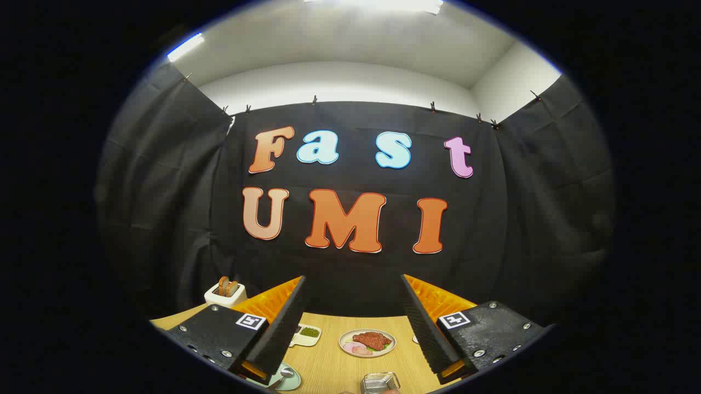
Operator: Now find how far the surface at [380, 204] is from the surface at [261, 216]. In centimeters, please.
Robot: Around 62.3 cm
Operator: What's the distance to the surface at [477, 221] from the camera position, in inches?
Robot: Around 31.5 in
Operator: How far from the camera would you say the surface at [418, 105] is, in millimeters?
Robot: Around 992 mm
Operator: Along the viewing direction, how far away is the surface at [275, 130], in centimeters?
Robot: Around 94.9 cm
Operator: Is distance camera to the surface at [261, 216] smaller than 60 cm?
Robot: No
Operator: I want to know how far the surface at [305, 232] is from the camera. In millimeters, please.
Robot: Around 838 mm
